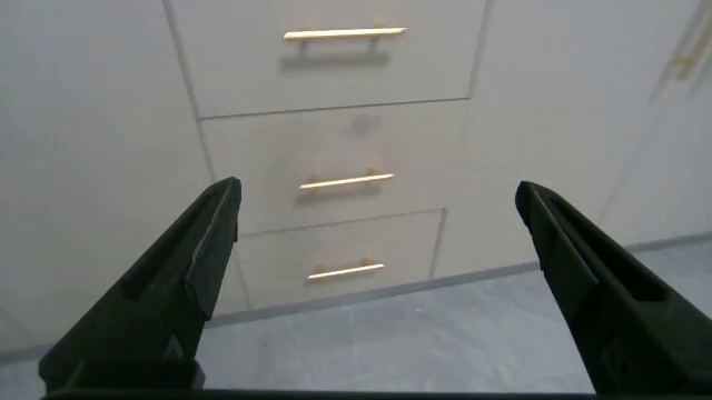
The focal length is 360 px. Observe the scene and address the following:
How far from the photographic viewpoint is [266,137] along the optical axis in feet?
1.798

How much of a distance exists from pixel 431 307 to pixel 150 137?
699mm

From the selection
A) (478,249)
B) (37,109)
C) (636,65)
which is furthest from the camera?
(478,249)

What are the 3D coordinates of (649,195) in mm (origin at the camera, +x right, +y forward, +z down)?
(719, 883, -11)

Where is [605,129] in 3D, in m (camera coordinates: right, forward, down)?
(0.490, 0.707, -0.137)

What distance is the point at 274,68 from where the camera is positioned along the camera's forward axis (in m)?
0.488

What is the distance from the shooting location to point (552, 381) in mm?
766

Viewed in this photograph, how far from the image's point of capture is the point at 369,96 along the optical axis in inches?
21.48

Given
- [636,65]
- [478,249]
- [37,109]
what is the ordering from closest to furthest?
[37,109] < [636,65] < [478,249]

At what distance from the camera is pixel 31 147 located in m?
0.478

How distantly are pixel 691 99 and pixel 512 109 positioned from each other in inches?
15.62

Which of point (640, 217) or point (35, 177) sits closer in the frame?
point (35, 177)

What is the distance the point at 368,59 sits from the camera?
510mm

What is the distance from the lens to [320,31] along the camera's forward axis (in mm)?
472

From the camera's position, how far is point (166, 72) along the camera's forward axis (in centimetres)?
46.0

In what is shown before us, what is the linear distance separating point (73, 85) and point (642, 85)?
897 mm

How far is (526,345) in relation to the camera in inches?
32.49

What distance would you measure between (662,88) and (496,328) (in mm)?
593

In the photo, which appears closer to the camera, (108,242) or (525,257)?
(108,242)

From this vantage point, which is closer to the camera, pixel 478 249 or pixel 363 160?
pixel 363 160

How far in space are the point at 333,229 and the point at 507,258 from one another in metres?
0.479

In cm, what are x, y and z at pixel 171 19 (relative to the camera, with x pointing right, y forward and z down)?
(-21.6, 42.5, -21.3)

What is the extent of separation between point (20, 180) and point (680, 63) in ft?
3.542
